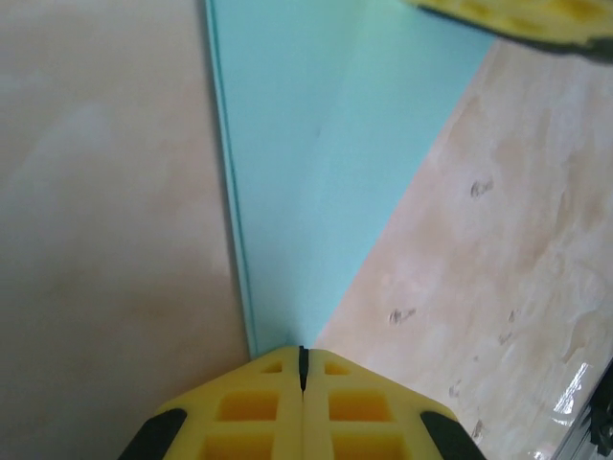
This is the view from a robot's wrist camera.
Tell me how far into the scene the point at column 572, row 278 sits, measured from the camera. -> about 0.201 metres
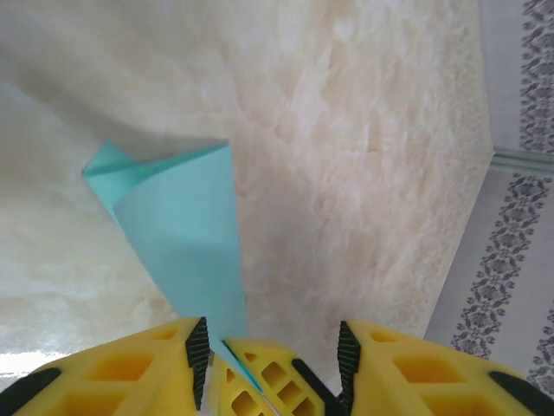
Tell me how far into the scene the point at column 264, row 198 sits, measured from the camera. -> about 0.217 metres
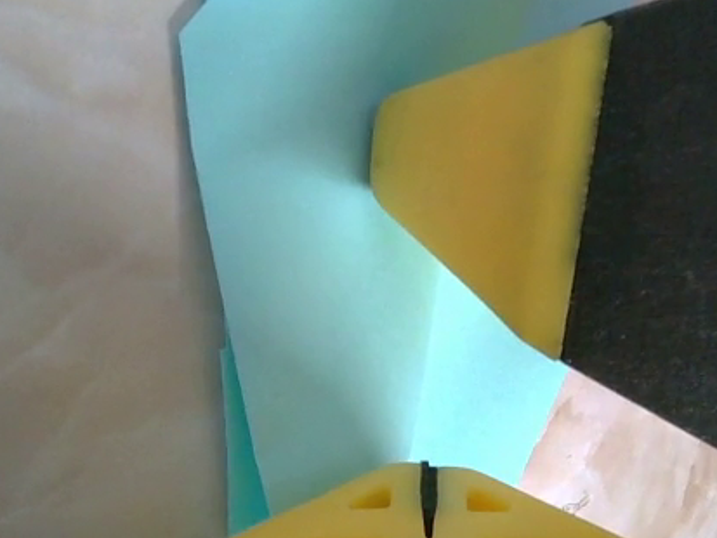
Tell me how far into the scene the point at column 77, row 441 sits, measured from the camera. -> about 0.081 metres
